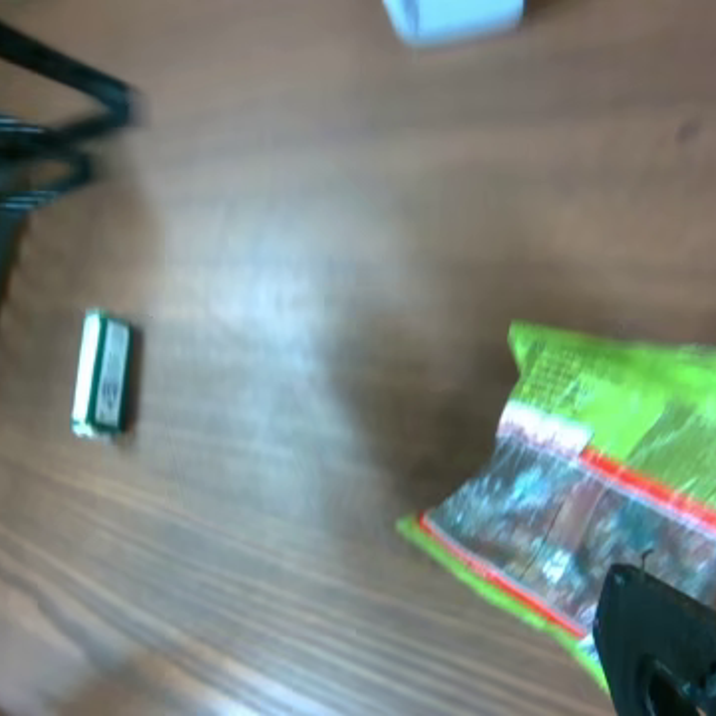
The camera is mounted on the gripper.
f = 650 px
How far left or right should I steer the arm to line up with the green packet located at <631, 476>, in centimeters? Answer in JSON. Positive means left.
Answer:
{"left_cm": -15.8}
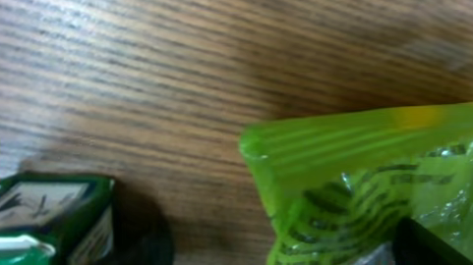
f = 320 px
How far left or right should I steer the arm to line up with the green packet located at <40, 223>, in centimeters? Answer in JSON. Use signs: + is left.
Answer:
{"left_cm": 4.7}
